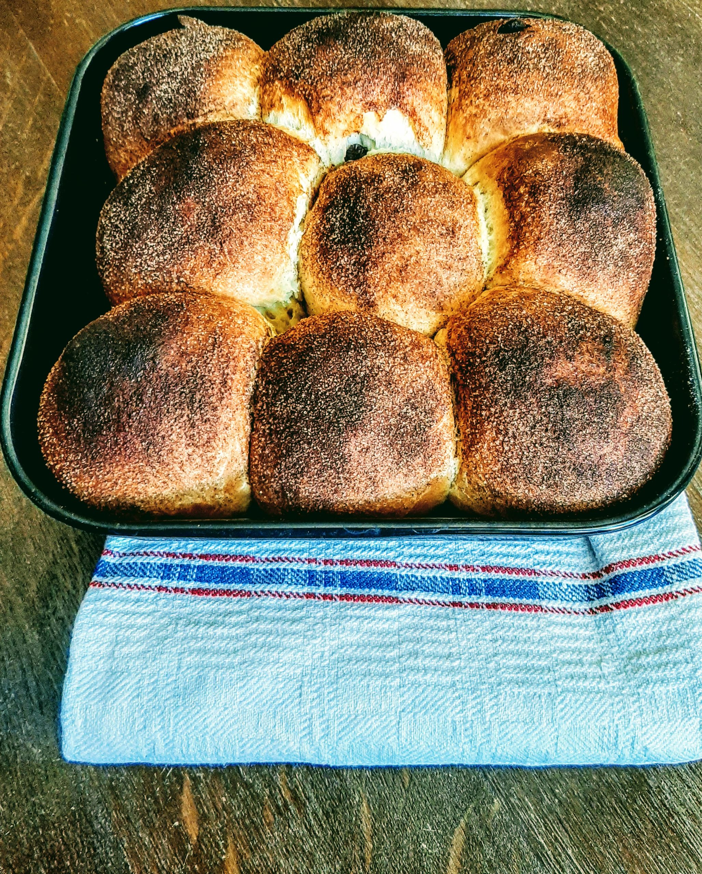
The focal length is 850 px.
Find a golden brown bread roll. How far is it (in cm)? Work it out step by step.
Pixel: (155, 407)
Endpoints: (87, 502), (234, 300)
Apparent span = sqrt((234 - 87)^2 + (502 - 300)^2) = 250 px
Actual span ≈ 8.5 cm
Distance from the camera = focal length * actual span / apparent span = 850 * 8.5 / 250 = 28.9 cm
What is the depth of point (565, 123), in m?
0.339
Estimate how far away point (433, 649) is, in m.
0.306
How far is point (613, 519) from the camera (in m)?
0.276
